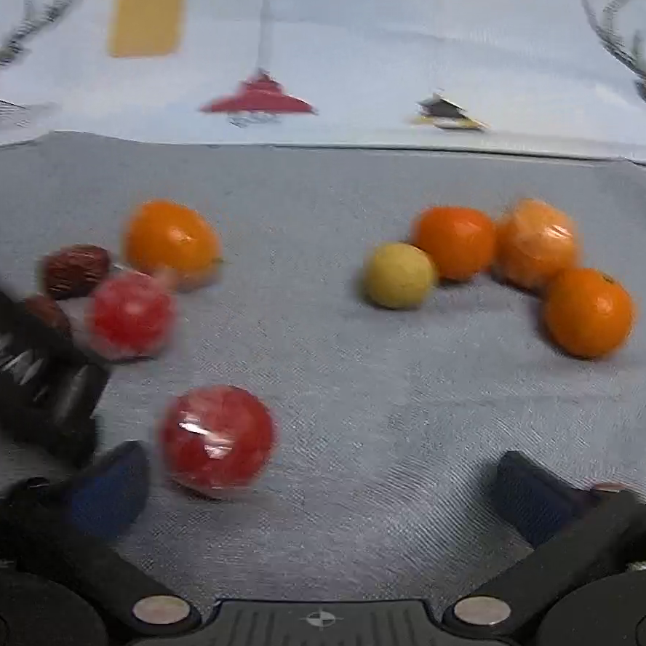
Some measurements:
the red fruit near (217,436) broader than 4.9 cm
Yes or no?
No
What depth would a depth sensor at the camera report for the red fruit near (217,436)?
13.8 cm
